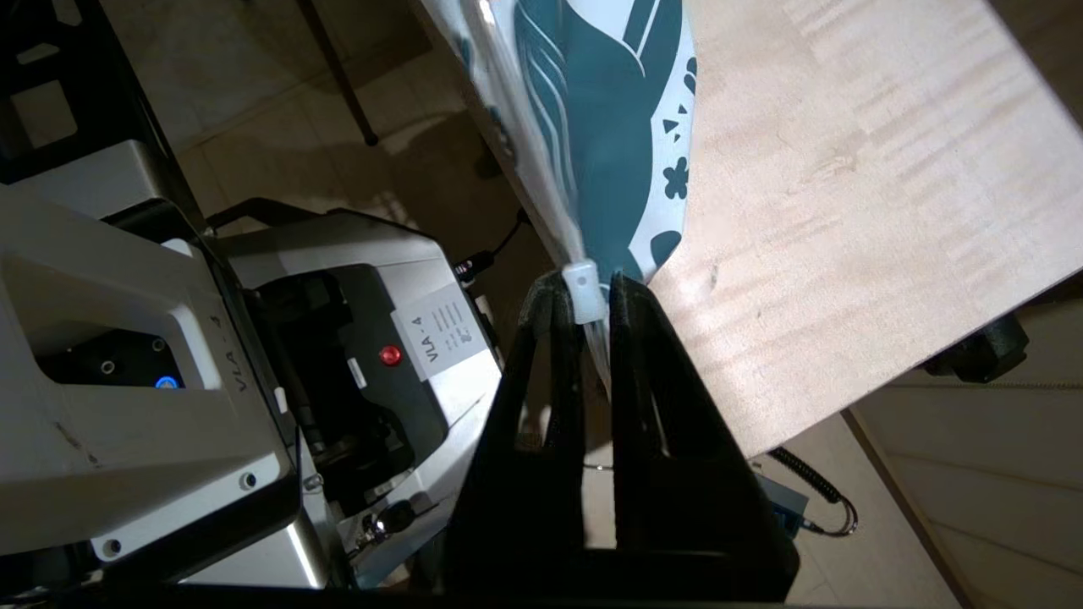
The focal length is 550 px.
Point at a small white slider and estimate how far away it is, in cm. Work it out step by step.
Position in the image: (585, 303)
Edges: (576, 262), (593, 321)
Apparent size = sqrt((593 - 576)^2 + (321 - 262)^2) = 61 px
Real size: about 1.3 cm
Distance from the camera = focal length * real size / apparent size = 550 * 1.3 / 61 = 11.7 cm
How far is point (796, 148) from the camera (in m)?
0.228
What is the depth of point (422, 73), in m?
1.052
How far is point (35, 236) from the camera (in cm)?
25.1
